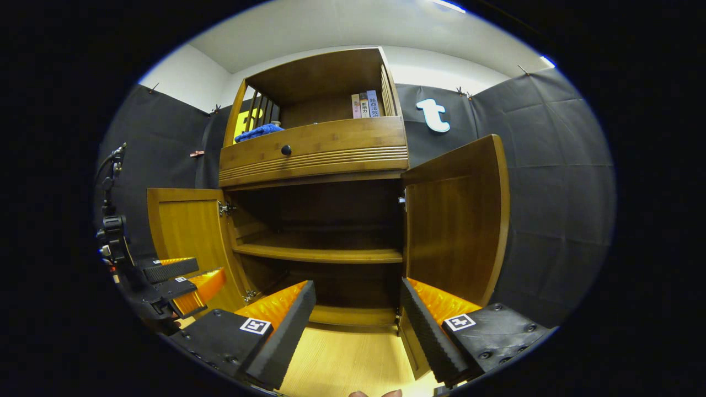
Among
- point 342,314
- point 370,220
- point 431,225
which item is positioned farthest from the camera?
point 370,220

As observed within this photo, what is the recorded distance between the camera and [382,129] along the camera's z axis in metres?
0.378

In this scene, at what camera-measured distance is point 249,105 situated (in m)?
0.871

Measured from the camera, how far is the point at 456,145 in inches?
35.94

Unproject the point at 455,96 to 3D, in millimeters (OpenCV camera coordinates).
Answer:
(754, -898, 924)

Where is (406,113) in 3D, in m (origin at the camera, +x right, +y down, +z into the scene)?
(0.322, -0.618, 0.923)

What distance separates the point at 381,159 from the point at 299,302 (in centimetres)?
35.2

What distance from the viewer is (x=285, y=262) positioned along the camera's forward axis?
0.836 meters

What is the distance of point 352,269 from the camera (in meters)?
0.841

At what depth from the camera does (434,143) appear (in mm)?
919

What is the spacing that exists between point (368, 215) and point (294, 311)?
2.345ft

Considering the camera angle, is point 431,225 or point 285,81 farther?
point 285,81

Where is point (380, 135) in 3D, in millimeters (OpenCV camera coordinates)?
(62, -177, 379)

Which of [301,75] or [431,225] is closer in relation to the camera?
[431,225]

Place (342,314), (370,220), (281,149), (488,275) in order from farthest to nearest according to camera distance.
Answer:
(370,220) > (342,314) > (281,149) > (488,275)

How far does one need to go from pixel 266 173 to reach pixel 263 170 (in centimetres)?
1.3

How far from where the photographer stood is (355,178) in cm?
40.6

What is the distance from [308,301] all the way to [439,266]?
0.575 feet

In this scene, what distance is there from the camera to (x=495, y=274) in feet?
0.321

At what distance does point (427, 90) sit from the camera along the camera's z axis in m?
0.939

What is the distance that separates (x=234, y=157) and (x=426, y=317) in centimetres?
57.6

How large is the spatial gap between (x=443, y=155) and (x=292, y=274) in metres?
0.933

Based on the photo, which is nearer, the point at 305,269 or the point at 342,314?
the point at 342,314
